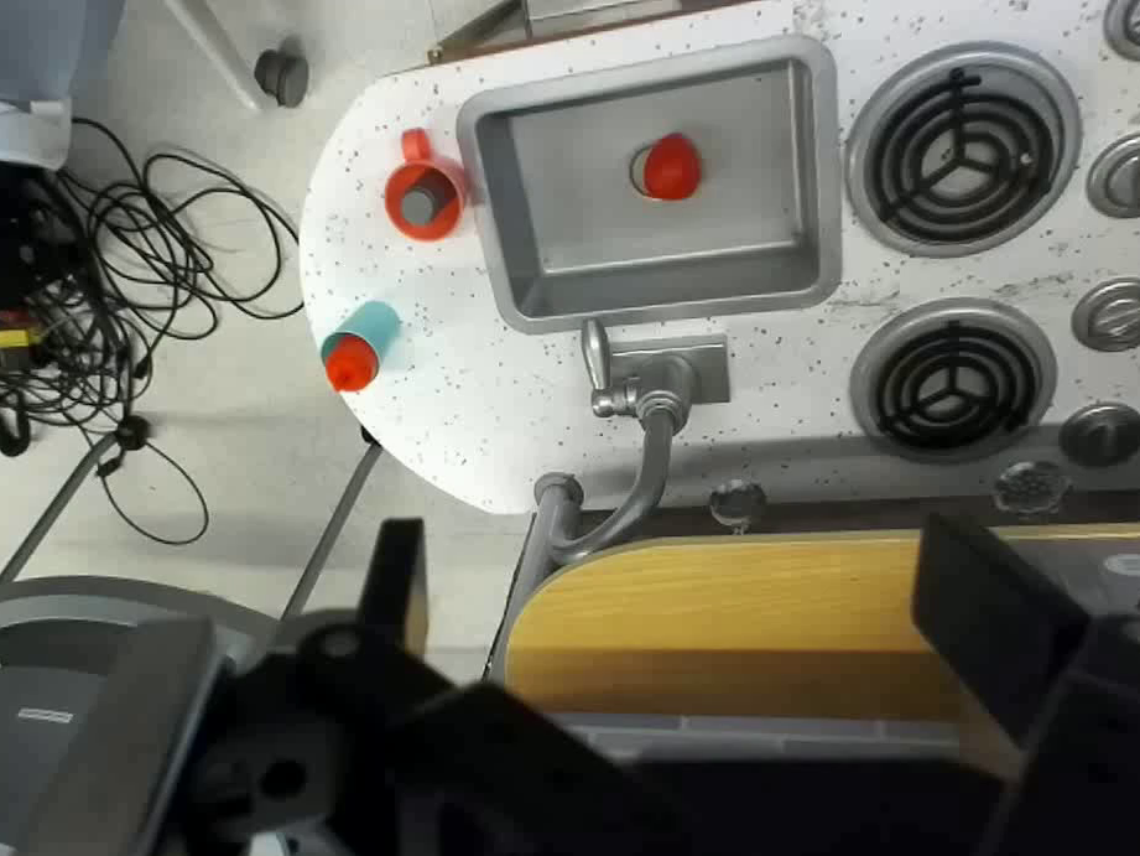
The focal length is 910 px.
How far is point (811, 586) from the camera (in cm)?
47.6
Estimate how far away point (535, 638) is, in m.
0.538
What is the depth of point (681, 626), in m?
0.507
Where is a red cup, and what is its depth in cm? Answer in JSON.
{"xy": [427, 181], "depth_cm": 61.4}
